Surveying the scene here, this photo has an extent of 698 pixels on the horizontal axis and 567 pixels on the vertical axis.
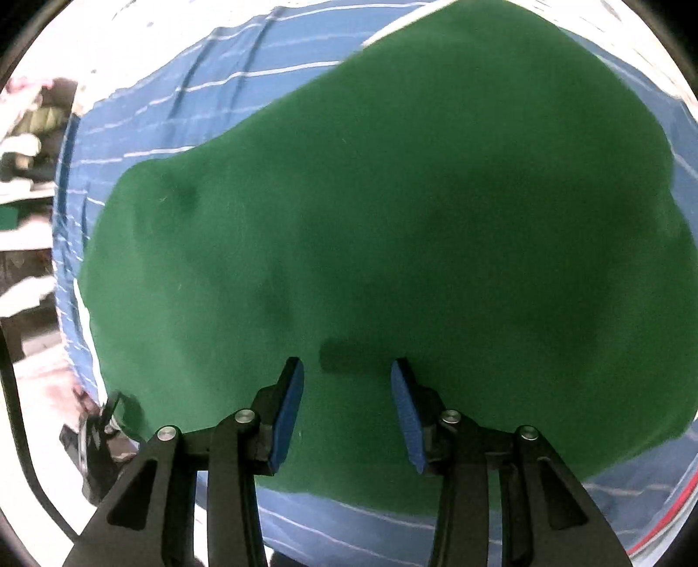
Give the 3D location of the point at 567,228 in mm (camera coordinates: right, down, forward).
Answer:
(116, -34, 104)

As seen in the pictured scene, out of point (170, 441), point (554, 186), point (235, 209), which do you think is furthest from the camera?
point (235, 209)

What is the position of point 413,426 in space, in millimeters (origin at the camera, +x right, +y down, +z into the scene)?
(22, 46, 82)

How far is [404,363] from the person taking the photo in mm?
118

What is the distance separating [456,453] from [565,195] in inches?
5.44

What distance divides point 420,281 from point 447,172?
2.25 inches

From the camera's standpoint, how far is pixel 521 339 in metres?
0.112

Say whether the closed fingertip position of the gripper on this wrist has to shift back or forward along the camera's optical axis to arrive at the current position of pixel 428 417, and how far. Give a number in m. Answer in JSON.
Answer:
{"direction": "back", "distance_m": 0.051}

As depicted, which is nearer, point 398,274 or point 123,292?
point 398,274

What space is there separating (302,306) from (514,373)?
0.116 meters

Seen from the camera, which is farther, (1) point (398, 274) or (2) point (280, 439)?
(1) point (398, 274)

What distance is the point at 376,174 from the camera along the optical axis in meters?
0.127

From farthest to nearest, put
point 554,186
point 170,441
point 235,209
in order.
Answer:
point 235,209 > point 554,186 > point 170,441

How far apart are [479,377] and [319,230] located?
110 millimetres

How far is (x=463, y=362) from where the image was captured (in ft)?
0.393

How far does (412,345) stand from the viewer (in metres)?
0.125

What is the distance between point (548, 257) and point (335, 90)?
154 mm

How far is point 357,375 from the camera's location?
0.132 metres

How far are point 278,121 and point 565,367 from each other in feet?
0.718

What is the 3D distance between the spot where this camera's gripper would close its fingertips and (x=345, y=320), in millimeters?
23

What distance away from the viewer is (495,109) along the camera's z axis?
109mm

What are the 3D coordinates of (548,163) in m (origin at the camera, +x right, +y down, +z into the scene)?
(0.110, -0.071, 0.104)

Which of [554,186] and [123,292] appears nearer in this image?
[554,186]

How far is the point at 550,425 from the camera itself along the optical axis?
106 mm

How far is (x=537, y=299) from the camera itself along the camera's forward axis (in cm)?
11.0

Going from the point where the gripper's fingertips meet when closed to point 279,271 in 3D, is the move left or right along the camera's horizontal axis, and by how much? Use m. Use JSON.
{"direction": "left", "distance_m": 0.038}

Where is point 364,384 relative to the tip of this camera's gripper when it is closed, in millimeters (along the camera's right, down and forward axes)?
(7, 11, 2)
